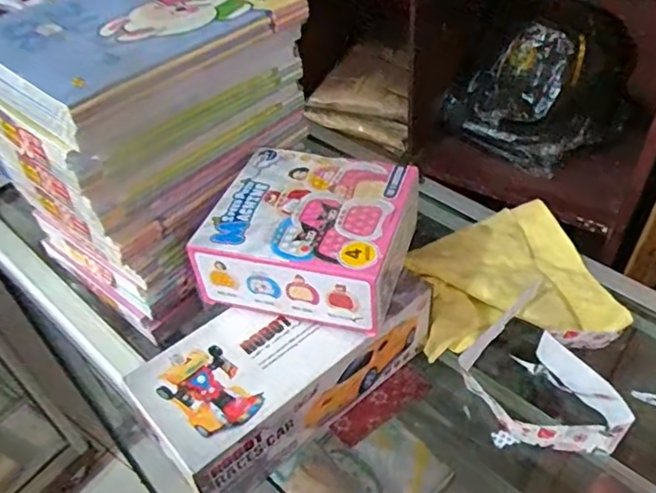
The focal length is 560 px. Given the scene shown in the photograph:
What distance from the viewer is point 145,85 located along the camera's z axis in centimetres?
39.6

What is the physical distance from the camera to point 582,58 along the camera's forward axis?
816 millimetres

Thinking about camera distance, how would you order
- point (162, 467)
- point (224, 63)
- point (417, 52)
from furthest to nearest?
point (162, 467) → point (417, 52) → point (224, 63)

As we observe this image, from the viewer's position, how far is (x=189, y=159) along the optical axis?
448 mm

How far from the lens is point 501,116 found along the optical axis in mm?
853

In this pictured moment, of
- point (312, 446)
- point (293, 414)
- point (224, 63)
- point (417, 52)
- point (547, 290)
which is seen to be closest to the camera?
point (293, 414)

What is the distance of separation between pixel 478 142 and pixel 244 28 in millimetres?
563

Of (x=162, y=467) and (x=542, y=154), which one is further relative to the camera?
(x=162, y=467)

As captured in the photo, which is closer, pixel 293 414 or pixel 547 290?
pixel 293 414

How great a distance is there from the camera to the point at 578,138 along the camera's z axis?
0.864 meters

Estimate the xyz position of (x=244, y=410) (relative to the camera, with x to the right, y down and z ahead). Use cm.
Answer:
(-5.4, 10.7, 36.7)

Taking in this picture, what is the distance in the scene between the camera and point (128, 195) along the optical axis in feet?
1.379

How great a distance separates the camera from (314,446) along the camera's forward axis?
588 mm

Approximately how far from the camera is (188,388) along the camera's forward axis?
383 millimetres

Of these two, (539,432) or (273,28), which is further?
(273,28)

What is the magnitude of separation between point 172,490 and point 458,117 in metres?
1.230

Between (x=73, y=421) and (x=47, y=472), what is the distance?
0.122m

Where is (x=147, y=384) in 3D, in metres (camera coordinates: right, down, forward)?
(-0.123, 0.095, 0.388)

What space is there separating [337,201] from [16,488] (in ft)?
4.027

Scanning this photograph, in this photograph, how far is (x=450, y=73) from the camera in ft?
2.825

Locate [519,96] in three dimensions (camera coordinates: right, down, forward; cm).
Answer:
(29.6, -23.1, 86.1)

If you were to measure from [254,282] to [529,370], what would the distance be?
244 millimetres

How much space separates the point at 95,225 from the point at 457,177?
68.4cm
